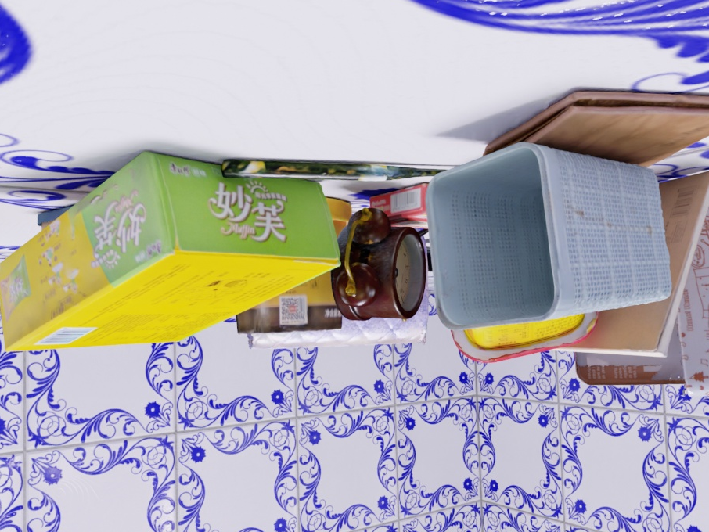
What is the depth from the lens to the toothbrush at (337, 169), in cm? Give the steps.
Opposite edges: (221, 167), (444, 171)
Physical size across the view ≈ 14.8 cm
Size in the image = sqrt((444 - 221)^2 + (171 - 167)^2) = 223 px
Focal length ≈ 720 px
Depth = focal length * physical size / size in the image = 720 * 14.8 / 223 = 47.8 cm
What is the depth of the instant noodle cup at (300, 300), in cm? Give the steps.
Opposite edges: (327, 197), (328, 330)
Physical size across the view ≈ 11.9 cm
Size in the image = sqrt((328 - 327)^2 + (330 - 197)^2) = 133 px
Depth = focal length * physical size / size in the image = 720 * 11.9 / 133 = 64.4 cm
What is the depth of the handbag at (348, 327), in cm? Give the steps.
Opposite edges: (249, 347), (428, 293)
Physical size across the view ≈ 20.0 cm
Size in the image = sqrt((428 - 249)^2 + (347 - 293)^2) = 187 px
Depth = focal length * physical size / size in the image = 720 * 20.0 / 187 = 77.0 cm
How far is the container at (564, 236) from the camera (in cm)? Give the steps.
Opposite edges: (429, 231), (664, 231)
Physical size across the view ≈ 13.4 cm
Size in the image = 664 - 429 = 235 px
Depth = focal length * physical size / size in the image = 720 * 13.4 / 235 = 41.1 cm
